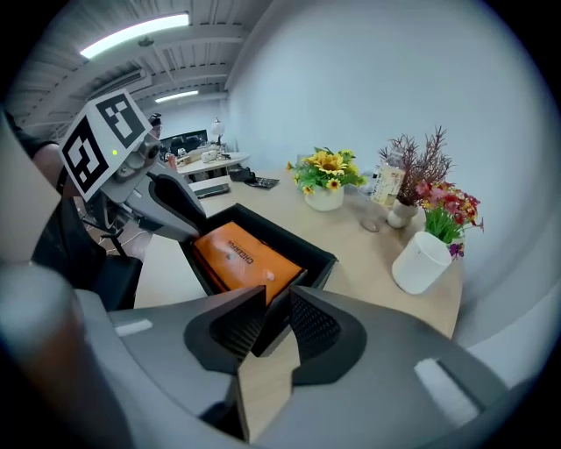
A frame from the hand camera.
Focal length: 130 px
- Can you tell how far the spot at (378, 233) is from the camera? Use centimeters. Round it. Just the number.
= 31
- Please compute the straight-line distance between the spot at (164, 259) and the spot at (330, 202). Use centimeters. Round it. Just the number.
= 47
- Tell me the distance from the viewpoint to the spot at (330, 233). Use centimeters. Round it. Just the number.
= 32
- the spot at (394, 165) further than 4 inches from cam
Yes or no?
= yes
